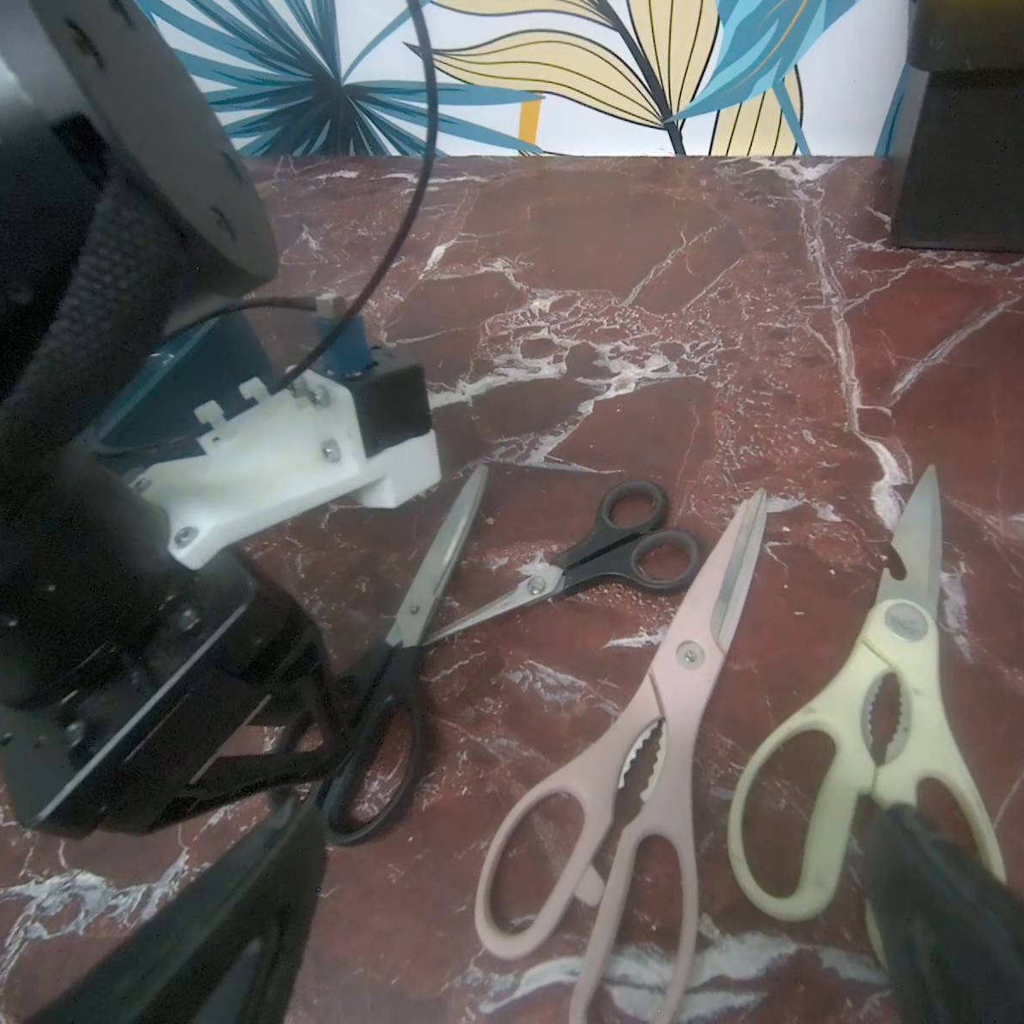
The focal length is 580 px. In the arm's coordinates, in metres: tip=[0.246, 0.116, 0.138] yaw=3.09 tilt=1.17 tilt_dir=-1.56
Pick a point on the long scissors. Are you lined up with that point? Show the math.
Long scissors: pixel (896, 645)
Going straight down, the gripper lands at: (641, 932)
Offset right in the image ≈ 0.104 m
Offset up in the image ≈ 0.084 m
Image right, in the arm's axes = (cos(yaw), sin(yaw)) = (cos(3.09), sin(3.09)) = (-0.999, 0.052)
Image up, in the arm's axes = (-sin(yaw), cos(yaw)) = (-0.052, -0.999)
Move = offset right × image right + offset up × image up = 0.104 × (-0.999, 0.052) + 0.084 × (-0.052, -0.999) = (-0.108, -0.079) m
New position = tip + move = (0.246, 0.116) + (-0.108, -0.079) = (0.138, 0.037) m
Length of the move = √((-0.108)² + (-0.079)²) = 0.134 m
Lined up (within 0.02 m)? 0.134 ≥ 0.02, so no
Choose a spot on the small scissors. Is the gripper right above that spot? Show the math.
Small scissors: pixel (606, 560)
Going straight down, the gripper lands at: (641, 932)
Offset right in the image ≈ -0.010 m
Offset up in the image ≈ 0.133 m
Image right, in the arm's axes = (cos(yaw), sin(yaw)) = (cos(3.09), sin(3.09)) = (-0.999, 0.052)
Image up, in the arm's axes = (-sin(yaw), cos(yaw)) = (-0.052, -0.999)
Move = offset right × image right + offset up × image up = -0.010 × (-0.999, 0.052) + 0.133 × (-0.052, -0.999) = (0.003, -0.133) m
New position = tip + move = (0.246, 0.116) + (0.003, -0.133) = (0.249, -0.017) m
Length of the move = √(0.003² + (-0.133)²) = 0.133 m
Lined up (within 0.02 m)? 0.133 ≥ 0.02, so no
